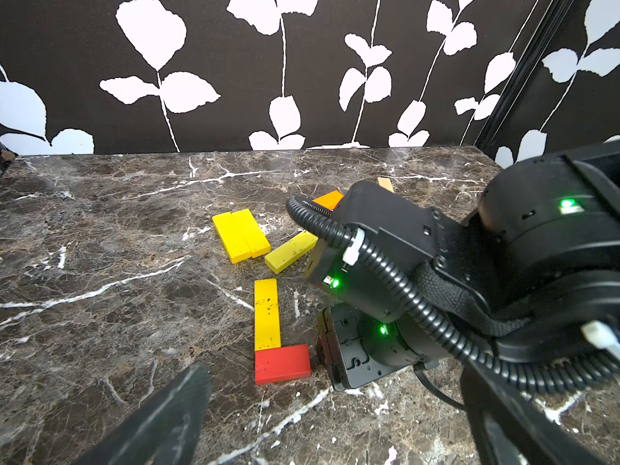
Left or right of the claw is the red bar at (x=281, y=364)? Return JSON.
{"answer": "left"}
The yellow bar at (x=266, y=288): nearer than 5.3 in to the end effector's fingertips? Return JSON.
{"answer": false}
How much further along its pointing direction must the tool tip go to reach the level of the red bar at (x=281, y=364), in inches? Return JSON.
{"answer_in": 5.1}
